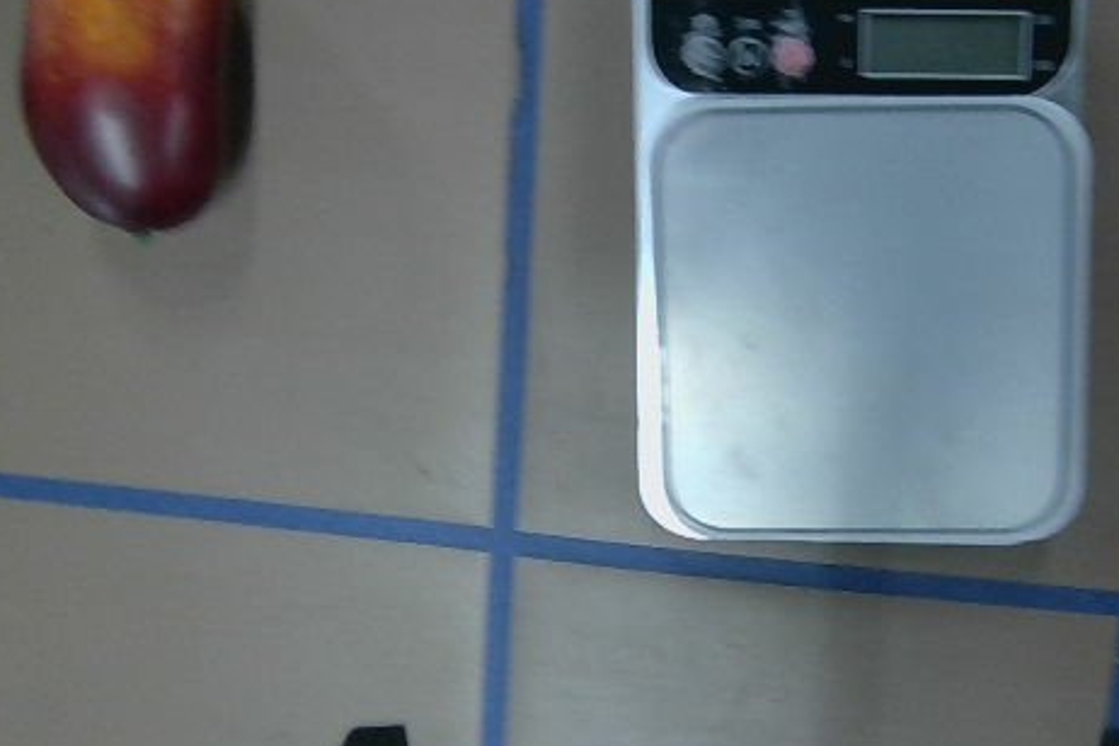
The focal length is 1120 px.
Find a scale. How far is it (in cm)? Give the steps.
Position in the image: (863, 156)
Opposite edges: (638, 238), (1088, 238)
Span in the image = 1088 - 638 = 450 px
Actual span ≈ 14.7 cm
Distance from the camera = focal length × actual span / span in the image = 1120 × 14.7 / 450 = 36.6 cm
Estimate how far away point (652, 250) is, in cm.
37.2
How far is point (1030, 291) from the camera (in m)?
0.370
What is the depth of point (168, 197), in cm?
36.8
